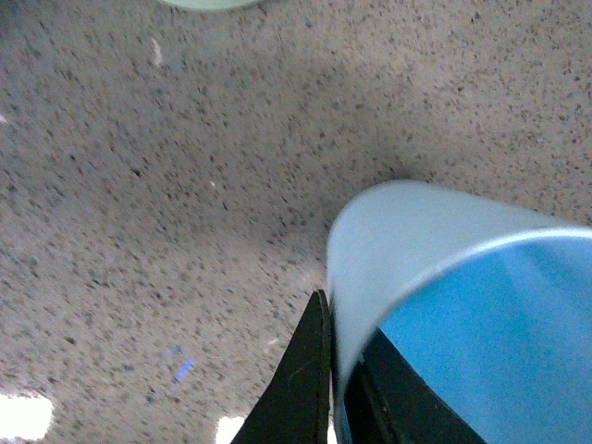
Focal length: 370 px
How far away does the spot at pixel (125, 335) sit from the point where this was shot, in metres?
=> 0.151 metres.
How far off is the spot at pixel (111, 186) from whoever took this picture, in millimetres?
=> 150 millimetres.
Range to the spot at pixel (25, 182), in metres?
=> 0.146 metres.
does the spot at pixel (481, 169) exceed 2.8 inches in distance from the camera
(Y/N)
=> Y.
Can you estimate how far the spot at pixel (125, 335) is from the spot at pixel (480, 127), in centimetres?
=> 18.3 centimetres.
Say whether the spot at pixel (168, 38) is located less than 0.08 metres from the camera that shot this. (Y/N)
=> N.
